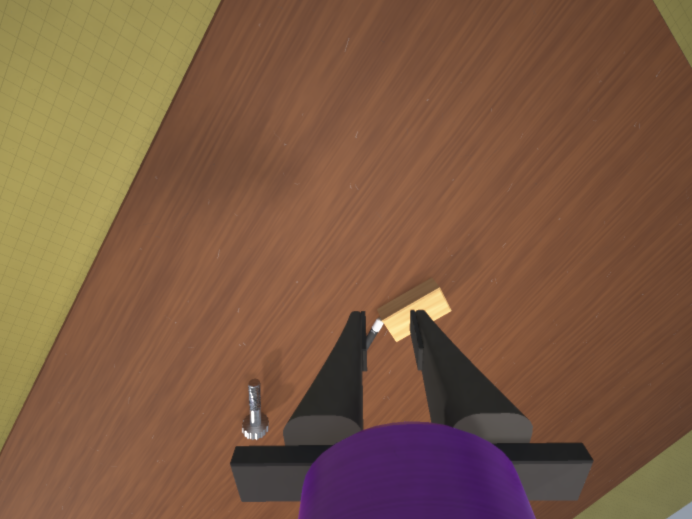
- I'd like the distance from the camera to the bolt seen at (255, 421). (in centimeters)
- Somewhere near 38cm.
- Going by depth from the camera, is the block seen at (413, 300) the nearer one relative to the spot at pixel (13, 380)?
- Yes
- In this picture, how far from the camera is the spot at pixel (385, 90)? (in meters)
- 0.27m, roughly.
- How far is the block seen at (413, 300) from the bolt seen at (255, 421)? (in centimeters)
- 21cm
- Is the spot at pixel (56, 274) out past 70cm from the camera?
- Yes
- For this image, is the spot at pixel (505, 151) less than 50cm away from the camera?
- Yes
